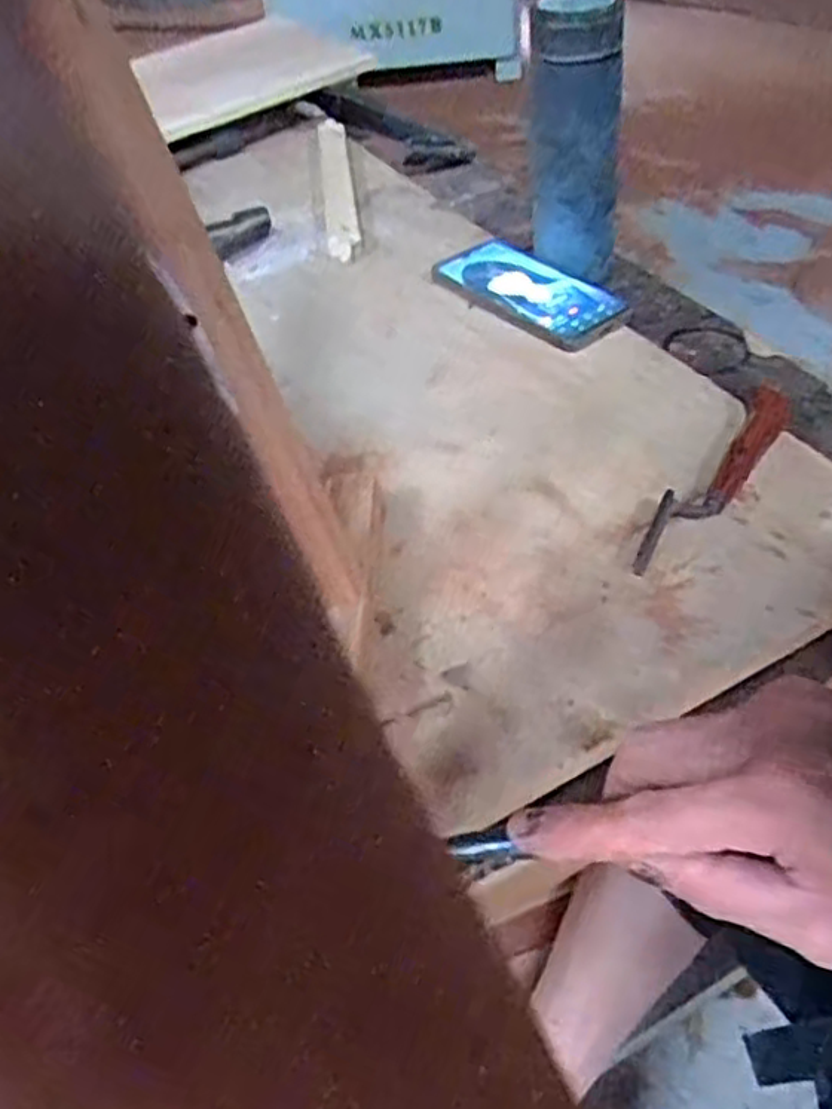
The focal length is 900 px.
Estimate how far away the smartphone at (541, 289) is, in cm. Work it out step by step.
Opposite edges: (451, 255), (607, 333)
Real size parallel to the image plane ≈ 14.2 cm
Apparent size = sqrt((607 - 451)^2 + (333 - 255)^2) = 174 px
Distance from the camera = focal length * real size / apparent size = 900 * 14.2 / 174 = 73.4 cm
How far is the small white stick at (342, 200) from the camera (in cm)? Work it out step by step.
Opposite edges: (332, 118), (346, 263)
Real size parallel to the image plane ≈ 14.6 cm
Apparent size = sqrt((346 - 332)^2 + (263 - 118)^2) = 146 px
Distance from the camera = focal length * real size / apparent size = 900 * 14.6 / 146 = 90.0 cm
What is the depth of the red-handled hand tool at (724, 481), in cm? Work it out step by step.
Opposite edges: (786, 396), (632, 572)
Real size parallel to the image plane ≈ 14.5 cm
Apparent size = sqrt((786 - 632)^2 + (572 - 396)^2) = 234 px
Distance from the camera = focal length * real size / apparent size = 900 * 14.5 / 234 = 55.8 cm
